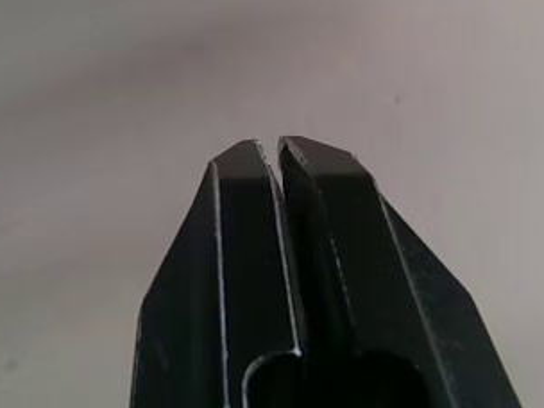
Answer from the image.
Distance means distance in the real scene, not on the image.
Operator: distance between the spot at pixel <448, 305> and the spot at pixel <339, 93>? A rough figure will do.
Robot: 10 cm
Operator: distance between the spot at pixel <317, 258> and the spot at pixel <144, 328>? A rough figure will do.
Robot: 2 cm
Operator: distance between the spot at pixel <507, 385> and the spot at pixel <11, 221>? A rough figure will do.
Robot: 10 cm
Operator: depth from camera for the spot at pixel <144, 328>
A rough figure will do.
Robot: 7 cm
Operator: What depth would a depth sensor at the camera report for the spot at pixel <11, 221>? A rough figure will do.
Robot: 13 cm
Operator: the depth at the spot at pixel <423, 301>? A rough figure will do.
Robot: 7 cm
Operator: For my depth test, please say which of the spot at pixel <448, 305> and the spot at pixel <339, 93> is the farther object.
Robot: the spot at pixel <339, 93>
